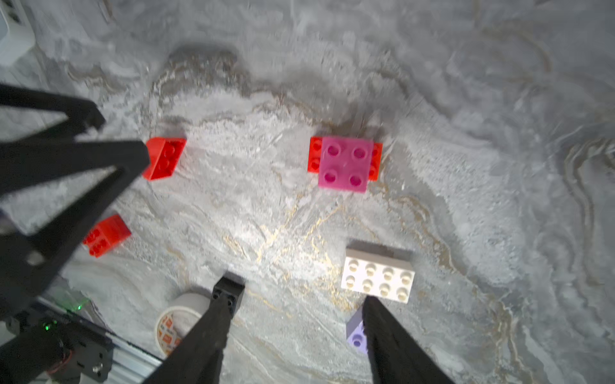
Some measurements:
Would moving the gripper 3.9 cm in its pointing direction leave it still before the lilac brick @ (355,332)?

yes

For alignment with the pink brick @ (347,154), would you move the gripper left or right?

right

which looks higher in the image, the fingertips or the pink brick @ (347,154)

In the image, the pink brick @ (347,154) appears higher than the fingertips.

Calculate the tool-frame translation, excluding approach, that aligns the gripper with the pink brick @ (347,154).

The sideways and vertical offset from the gripper's axis to the pink brick @ (347,154) is 30 mm to the right and 45 mm up.

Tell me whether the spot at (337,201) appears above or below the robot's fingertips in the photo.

The spot at (337,201) appears above the robot's fingertips in the photo.

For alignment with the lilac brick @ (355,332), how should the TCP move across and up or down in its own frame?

The gripper should go 58 mm to the right and 137 mm down.

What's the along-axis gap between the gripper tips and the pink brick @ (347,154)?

69 mm along the approach axis.

